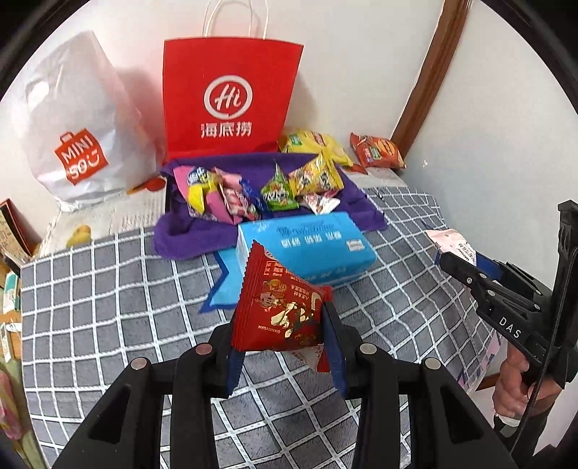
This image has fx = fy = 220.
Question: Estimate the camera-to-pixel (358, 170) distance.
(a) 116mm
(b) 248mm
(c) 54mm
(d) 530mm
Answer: d

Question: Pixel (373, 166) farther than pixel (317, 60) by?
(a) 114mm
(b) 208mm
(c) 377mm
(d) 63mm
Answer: b

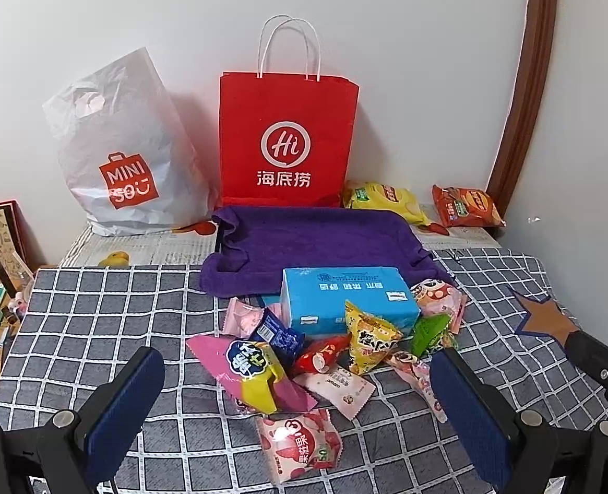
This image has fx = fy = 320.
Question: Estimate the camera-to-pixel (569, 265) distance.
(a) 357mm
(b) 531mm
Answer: b

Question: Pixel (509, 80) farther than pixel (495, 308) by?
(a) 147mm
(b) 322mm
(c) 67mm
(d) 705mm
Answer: a

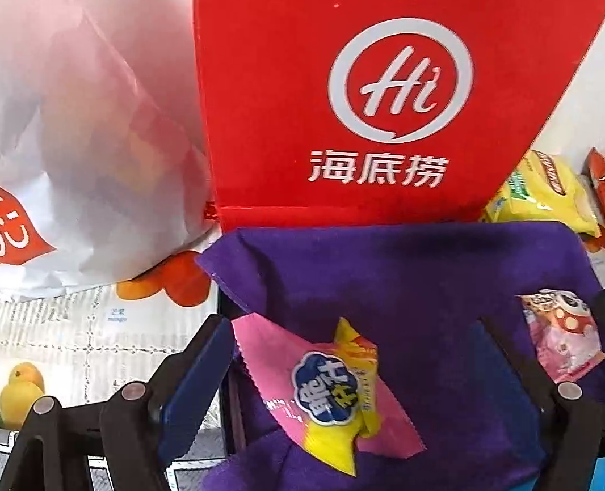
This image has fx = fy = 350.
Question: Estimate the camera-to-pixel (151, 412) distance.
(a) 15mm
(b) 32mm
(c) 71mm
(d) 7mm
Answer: c

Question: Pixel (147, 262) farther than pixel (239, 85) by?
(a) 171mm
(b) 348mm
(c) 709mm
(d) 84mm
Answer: d

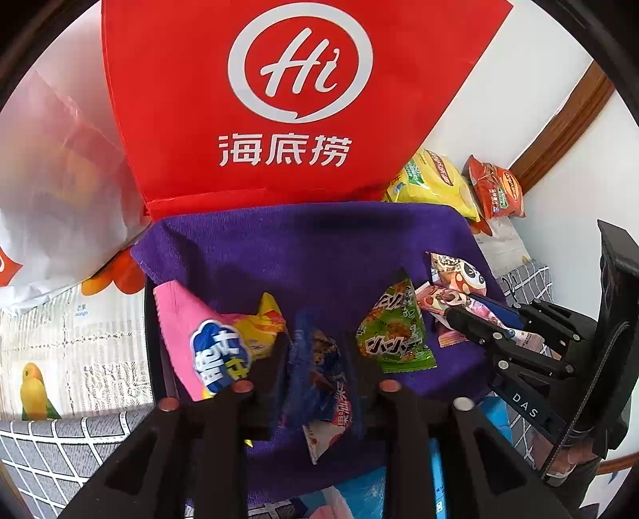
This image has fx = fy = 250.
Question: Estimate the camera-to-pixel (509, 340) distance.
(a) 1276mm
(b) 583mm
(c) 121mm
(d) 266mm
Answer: c

